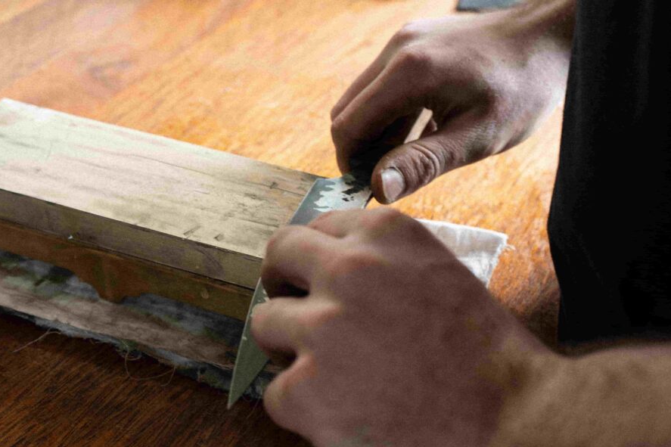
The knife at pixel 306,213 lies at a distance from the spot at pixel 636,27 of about 19.9 cm.
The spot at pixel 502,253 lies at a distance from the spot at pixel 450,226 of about 3.8 cm.
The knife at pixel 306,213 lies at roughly 65.1 cm from the camera.
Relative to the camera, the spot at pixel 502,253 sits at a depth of 75.7 cm.
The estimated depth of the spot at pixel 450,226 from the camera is 76.5 cm.
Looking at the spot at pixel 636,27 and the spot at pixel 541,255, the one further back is the spot at pixel 541,255.
